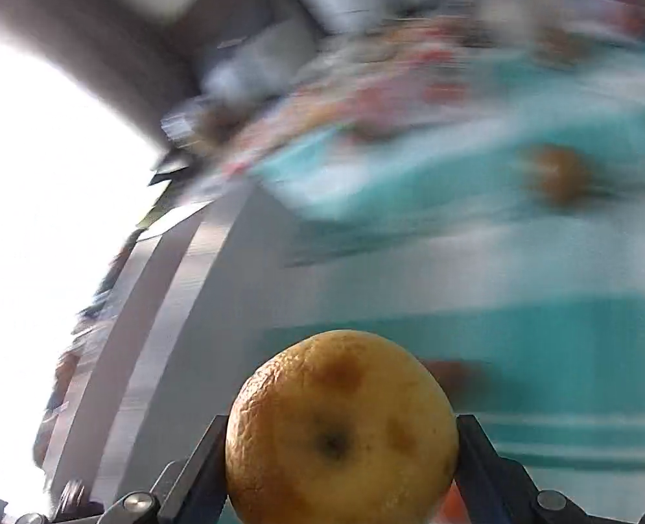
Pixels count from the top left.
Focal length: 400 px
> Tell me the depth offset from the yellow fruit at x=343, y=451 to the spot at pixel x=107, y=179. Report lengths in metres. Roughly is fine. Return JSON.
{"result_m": 1.6}
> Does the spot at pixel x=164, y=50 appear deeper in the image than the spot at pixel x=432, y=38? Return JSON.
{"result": true}
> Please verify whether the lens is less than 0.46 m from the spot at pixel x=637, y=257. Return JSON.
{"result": true}
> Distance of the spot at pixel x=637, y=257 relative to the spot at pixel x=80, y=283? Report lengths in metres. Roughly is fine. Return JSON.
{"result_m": 1.9}
